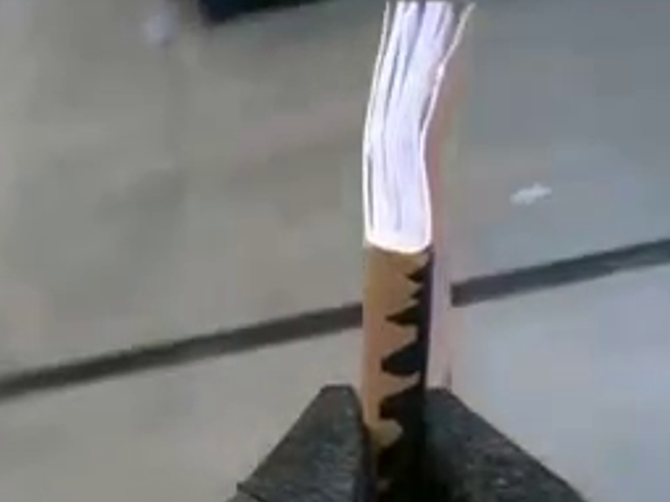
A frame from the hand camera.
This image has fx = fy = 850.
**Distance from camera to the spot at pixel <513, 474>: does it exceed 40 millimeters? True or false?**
True.

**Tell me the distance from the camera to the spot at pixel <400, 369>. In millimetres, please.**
88 millimeters.

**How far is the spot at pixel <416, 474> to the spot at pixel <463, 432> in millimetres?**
7 millimeters.

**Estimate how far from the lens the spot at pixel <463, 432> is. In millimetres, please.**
89 millimeters.

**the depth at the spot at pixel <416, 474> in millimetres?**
88 millimeters.

